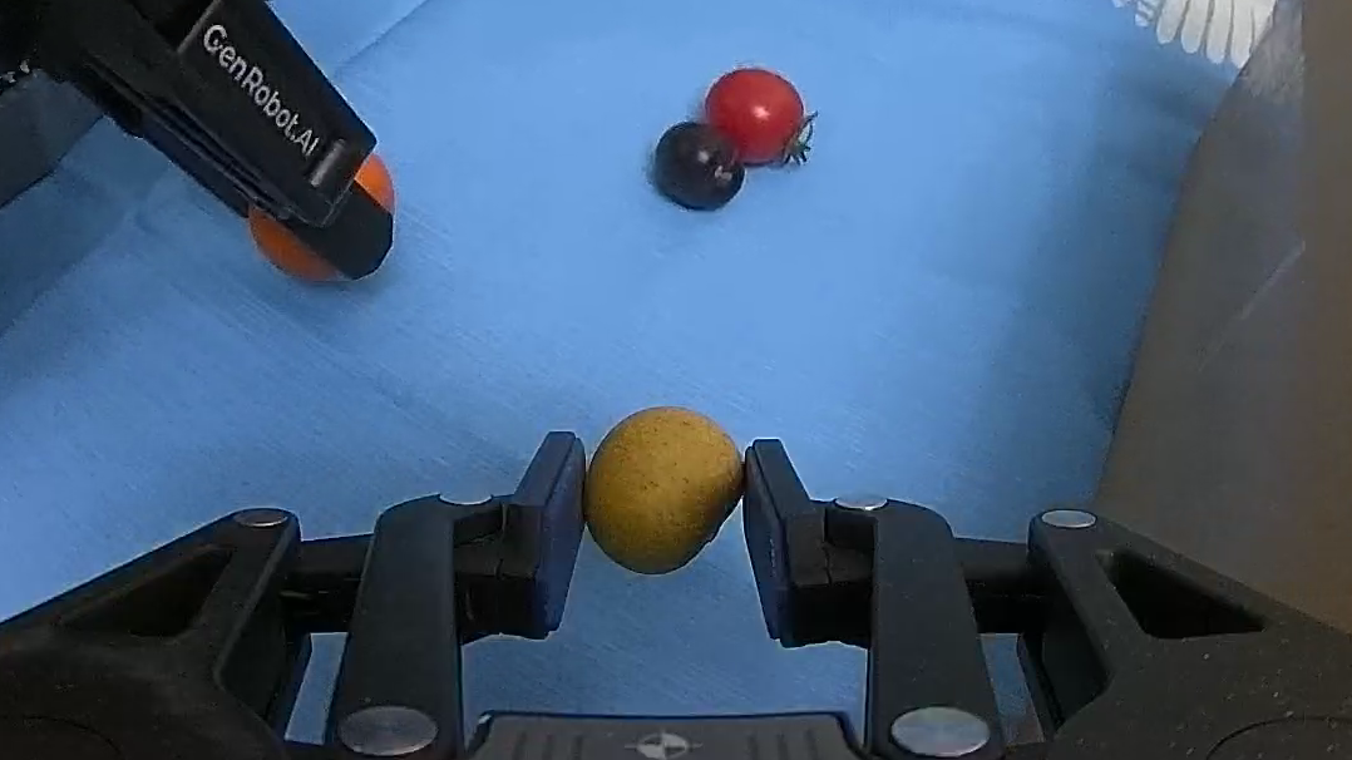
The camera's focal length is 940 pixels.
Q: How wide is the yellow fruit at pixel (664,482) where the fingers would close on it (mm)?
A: Roughly 22mm.
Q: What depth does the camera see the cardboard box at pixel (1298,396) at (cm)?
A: Roughly 14.1cm.
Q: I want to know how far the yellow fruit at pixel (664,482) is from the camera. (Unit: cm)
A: Roughly 13.3cm.
